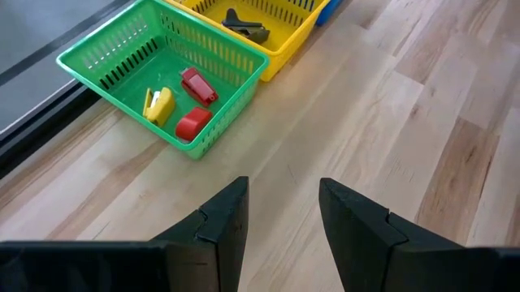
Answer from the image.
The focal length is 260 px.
**Question:** Please say distance from gripper finger tip until the green basket seen at x=154, y=41. (Unit: mm) Number only.
**Answer:** 262

**Question:** Where's the yellow stapler seen at x=159, y=102 relative to the claw, left or right?
**Answer:** left

**Question:** find the forward offset of the yellow stapler seen at x=159, y=102 from the fingertips along the gripper's pointing direction
(Unit: mm) Number only.
**Answer:** 152

**Question:** To aim straight at the yellow stapler seen at x=159, y=102, how far up or down in the tool frame should the gripper travel? (Unit: mm)
**Answer:** up 11

